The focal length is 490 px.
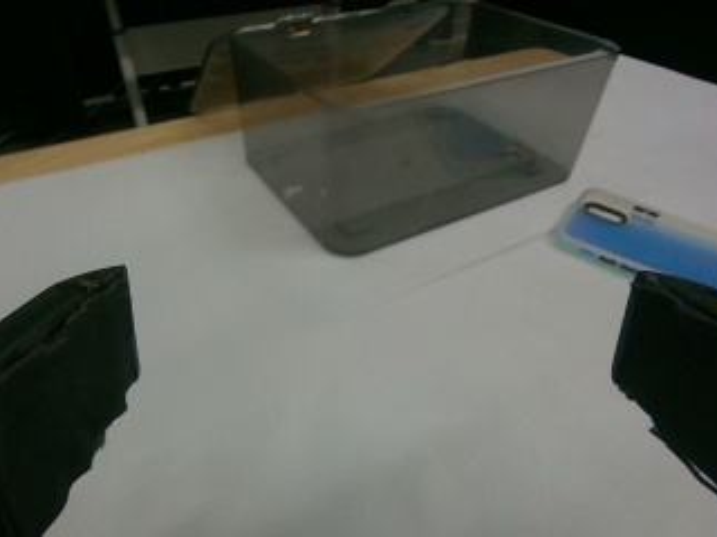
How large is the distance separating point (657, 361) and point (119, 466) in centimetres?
20.3

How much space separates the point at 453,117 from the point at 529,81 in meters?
0.059

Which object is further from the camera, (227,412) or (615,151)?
(615,151)

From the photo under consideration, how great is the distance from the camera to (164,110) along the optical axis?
74.88 inches

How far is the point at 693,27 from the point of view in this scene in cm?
89.9

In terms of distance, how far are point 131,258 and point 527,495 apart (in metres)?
0.256

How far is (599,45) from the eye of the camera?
351mm

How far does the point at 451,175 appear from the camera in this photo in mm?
315

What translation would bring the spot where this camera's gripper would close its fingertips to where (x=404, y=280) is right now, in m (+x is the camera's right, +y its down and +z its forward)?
(0.025, 0.000, 0.185)

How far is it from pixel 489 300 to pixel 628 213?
0.154 m

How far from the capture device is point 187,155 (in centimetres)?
40.3

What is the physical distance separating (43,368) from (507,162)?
323mm

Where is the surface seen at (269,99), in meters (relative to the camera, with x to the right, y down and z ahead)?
(-0.057, -0.108, 0.308)

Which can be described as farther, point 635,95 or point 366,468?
point 635,95

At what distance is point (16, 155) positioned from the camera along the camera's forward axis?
0.432 m

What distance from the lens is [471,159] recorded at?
31.6 centimetres

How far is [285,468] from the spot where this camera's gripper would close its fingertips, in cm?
12.4

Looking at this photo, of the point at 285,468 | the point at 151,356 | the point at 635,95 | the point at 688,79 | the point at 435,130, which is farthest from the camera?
the point at 688,79

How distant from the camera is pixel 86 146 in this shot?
0.446m

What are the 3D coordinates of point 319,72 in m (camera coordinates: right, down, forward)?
(-0.034, -0.166, 0.410)

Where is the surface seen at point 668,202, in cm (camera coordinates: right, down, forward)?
(23.4, -5.0, 38.0)

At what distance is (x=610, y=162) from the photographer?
1.397 ft

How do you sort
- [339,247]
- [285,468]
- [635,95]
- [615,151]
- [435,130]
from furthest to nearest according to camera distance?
[635,95] > [615,151] > [339,247] > [435,130] > [285,468]

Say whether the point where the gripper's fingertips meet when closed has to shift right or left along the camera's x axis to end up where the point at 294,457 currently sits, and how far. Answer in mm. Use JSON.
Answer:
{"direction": "left", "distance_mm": 30}

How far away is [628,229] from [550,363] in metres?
0.151

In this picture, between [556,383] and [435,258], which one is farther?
[435,258]

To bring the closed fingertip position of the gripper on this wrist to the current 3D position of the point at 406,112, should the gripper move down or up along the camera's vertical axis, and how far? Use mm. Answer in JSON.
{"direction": "up", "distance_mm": 92}
